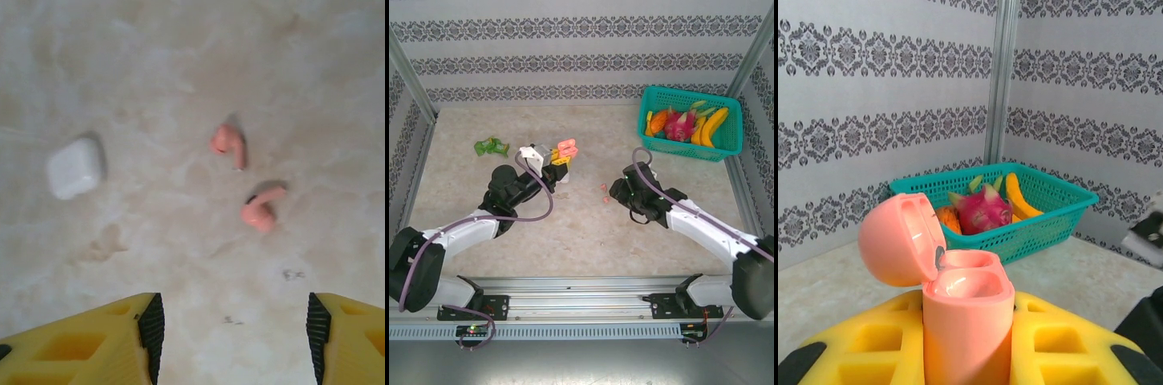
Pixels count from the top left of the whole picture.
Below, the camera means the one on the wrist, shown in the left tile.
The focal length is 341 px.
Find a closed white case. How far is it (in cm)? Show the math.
Pixel: (76, 167)
Opposite edges: (48, 180), (105, 153)
Span in the image = √((105 - 48)² + (180 - 153)²) = 63 px
True span ≈ 5.6 cm
Depth = focal length · true span / span in the image = 341 · 5.6 / 63 = 30.3 cm
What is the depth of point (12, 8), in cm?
37.6
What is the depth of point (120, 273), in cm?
27.5
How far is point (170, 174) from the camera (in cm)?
25.3
